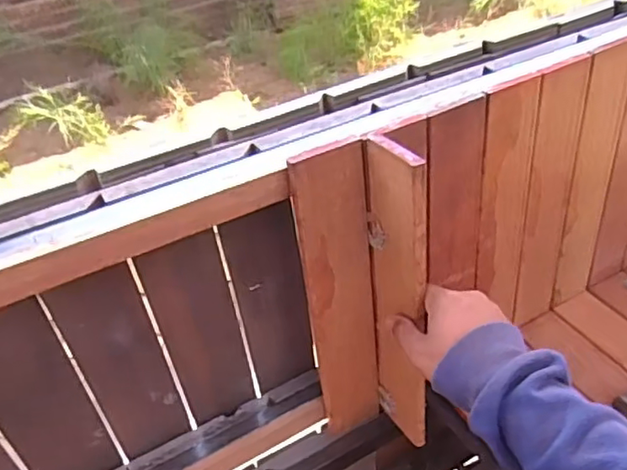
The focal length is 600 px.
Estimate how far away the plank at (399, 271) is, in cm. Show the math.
Edge pixels: (394, 142), (407, 438)
Real size ≈ 27.9 cm
Apparent size = sqrt((407 - 394)^2 + (438 - 142)^2) = 296 px
Depth = focal length * real size / apparent size = 600 * 27.9 / 296 = 56.6 cm
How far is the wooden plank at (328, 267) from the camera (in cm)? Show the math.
Edge pixels: (324, 147), (345, 430)
Real size ≈ 27.3 cm
Apparent size = sqrt((345 - 324)^2 + (430 - 147)^2) = 284 px
Depth = focal length * real size / apparent size = 600 * 27.3 / 284 = 57.7 cm
